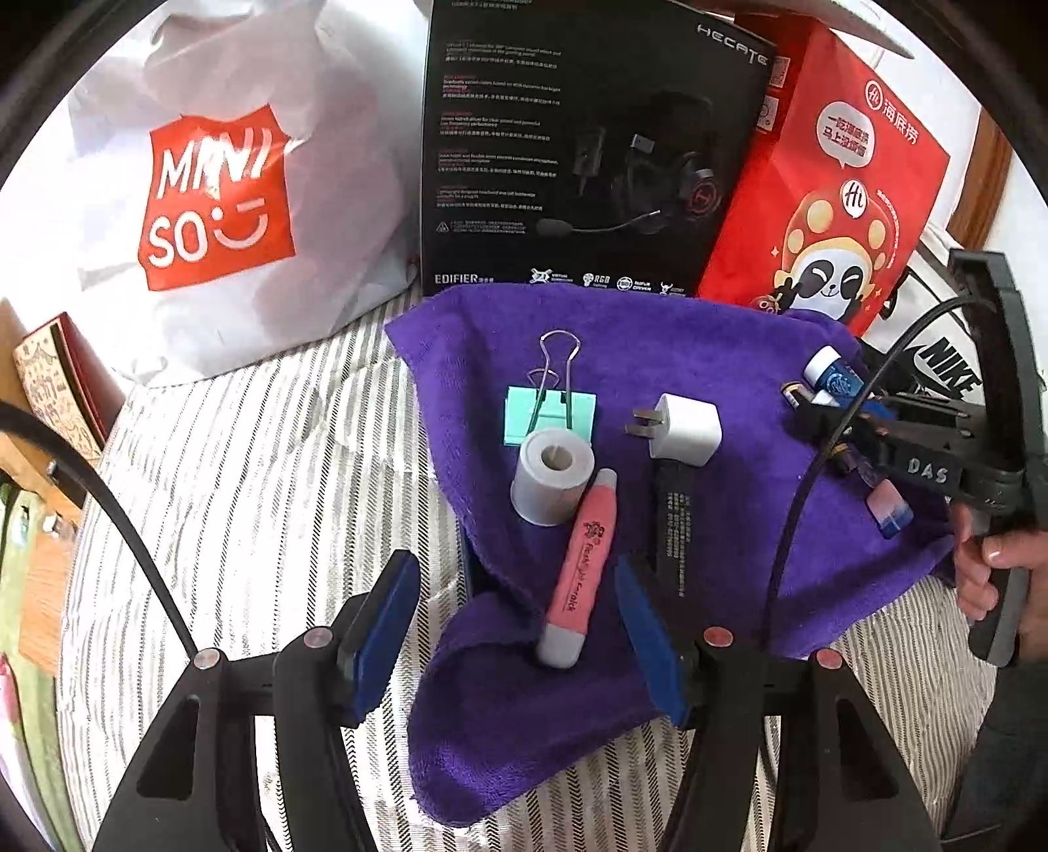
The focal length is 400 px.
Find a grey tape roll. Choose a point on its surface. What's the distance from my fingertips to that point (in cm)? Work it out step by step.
Where the fingertips would meet: at (517, 559), depth ≈ 13.1 cm
Grey tape roll: at (554, 476), depth ≈ 14.7 cm
Ahead = object depth - fingertip depth = 14.7 - 13.1 = 1.6 cm
Right of the fingertips ≈ 1.3 cm
Down from the fingertips ≈ -2.7 cm
Distance = sqrt(ahead^2 + right^2 + down^2) = sqrt(1.6^2 + 1.3^2 + (-2.7)^2) = 3.4 cm
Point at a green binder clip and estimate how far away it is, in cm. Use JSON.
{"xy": [551, 413], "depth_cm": 18.3}
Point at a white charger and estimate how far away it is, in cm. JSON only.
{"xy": [685, 430], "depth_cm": 17.4}
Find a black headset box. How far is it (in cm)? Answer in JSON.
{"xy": [590, 145], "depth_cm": 18.1}
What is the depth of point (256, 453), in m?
0.176
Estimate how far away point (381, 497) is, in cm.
17.1
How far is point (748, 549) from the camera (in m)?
0.168
